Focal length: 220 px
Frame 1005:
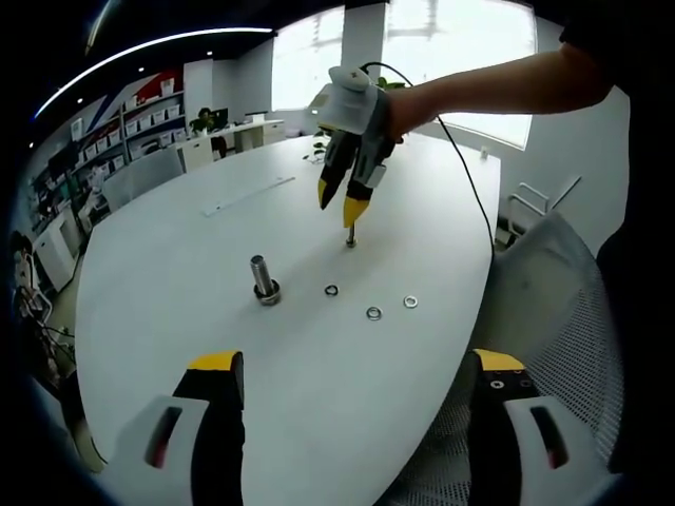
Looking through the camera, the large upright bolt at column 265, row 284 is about twenty-six centimetres away.
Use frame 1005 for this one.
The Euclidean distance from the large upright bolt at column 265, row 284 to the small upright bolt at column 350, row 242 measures seventeen centimetres.
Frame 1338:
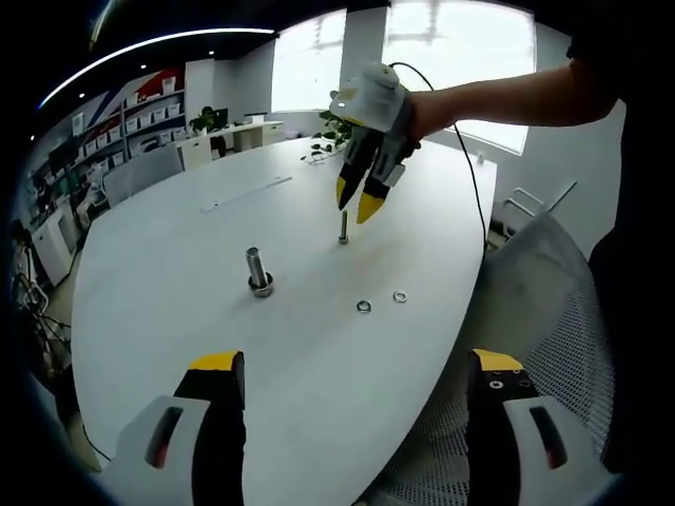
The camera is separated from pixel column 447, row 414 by sixteen centimetres.
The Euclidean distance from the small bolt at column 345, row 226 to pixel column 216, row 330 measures twenty-five centimetres.
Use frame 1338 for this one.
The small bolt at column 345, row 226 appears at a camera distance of thirty-seven centimetres.
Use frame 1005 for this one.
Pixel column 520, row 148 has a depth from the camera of one hundred fifty-nine centimetres.
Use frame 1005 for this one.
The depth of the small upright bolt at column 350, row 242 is thirty-seven centimetres.
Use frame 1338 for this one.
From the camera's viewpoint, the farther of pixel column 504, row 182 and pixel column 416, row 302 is pixel column 504, row 182.
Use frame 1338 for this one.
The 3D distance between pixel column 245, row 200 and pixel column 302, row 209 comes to seventeen centimetres.
